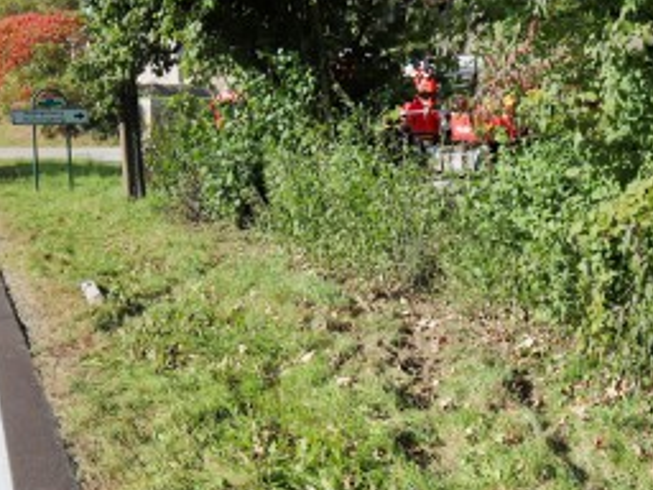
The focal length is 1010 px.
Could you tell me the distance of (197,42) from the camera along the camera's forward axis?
10.6m

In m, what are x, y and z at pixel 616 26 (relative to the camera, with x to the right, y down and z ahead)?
(1.55, -1.16, 5.36)

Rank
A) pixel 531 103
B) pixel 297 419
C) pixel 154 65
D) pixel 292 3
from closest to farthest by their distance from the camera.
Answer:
pixel 297 419 → pixel 531 103 → pixel 292 3 → pixel 154 65

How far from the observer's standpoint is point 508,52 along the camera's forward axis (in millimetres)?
6467

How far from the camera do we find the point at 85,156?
3067 cm

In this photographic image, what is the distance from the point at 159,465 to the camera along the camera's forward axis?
4542mm

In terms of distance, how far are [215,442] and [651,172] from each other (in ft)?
8.19

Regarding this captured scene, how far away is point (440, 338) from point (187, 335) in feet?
5.48

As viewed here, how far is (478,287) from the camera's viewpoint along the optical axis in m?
6.61

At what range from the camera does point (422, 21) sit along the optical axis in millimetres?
9506

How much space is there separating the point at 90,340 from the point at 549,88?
3.47 m

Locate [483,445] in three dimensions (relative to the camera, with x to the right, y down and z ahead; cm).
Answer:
(71, 90, 445)

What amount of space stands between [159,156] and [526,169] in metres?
7.89

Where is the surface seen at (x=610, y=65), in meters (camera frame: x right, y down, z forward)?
(1.51, -0.95, 5.31)

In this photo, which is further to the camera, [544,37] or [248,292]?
[248,292]

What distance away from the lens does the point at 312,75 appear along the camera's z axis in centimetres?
1003

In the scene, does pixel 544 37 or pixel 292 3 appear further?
pixel 292 3

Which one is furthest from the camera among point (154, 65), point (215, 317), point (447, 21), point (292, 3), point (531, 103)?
point (154, 65)

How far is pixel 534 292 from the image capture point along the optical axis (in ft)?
19.6

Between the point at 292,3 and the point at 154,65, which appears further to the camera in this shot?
the point at 154,65

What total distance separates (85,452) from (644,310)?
272 centimetres

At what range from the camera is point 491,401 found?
4984 mm

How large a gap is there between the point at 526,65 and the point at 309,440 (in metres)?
2.99
